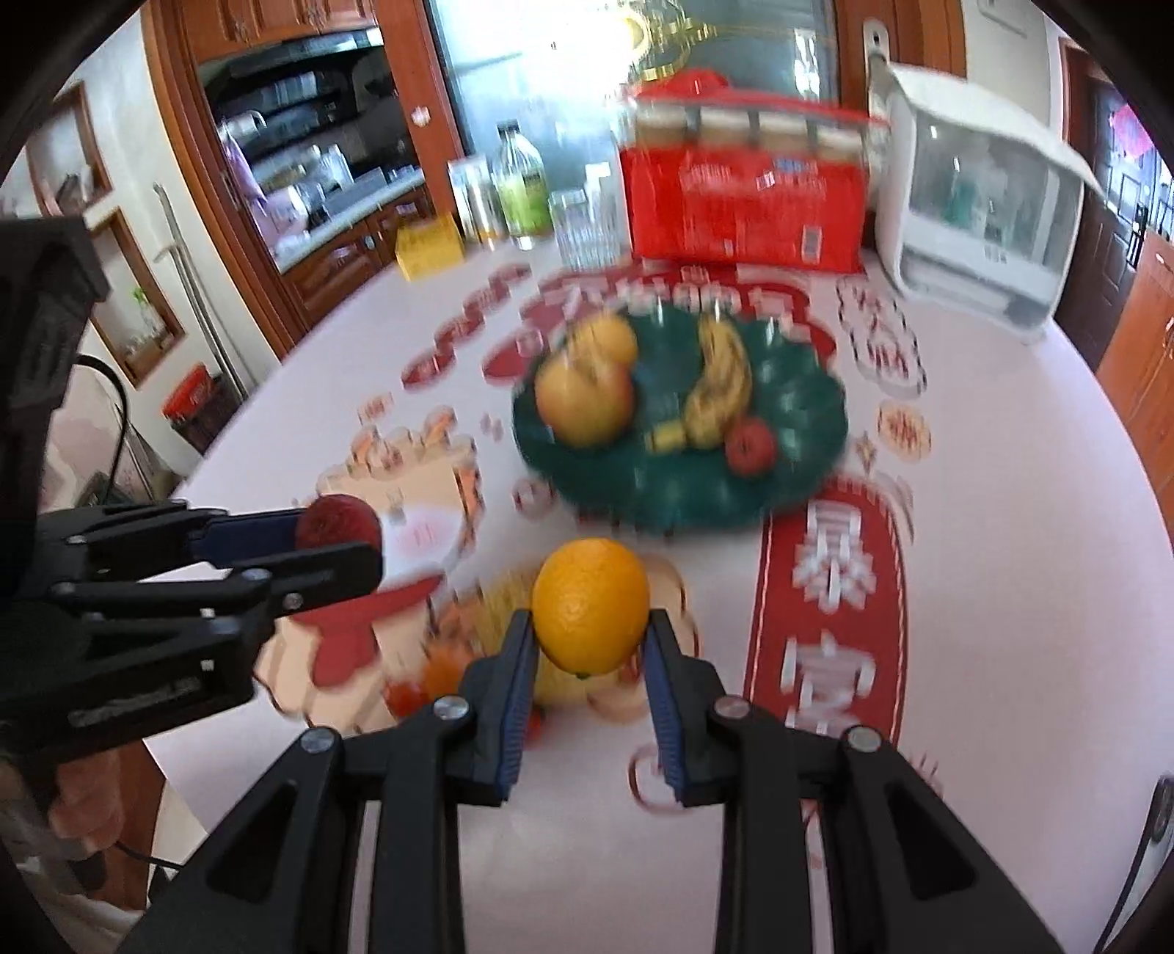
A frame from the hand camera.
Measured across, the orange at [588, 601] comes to 30 millimetres.
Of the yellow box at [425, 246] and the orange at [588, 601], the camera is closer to the orange.
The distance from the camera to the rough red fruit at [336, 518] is 141 millimetres.
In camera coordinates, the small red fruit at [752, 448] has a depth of 257 millimetres.
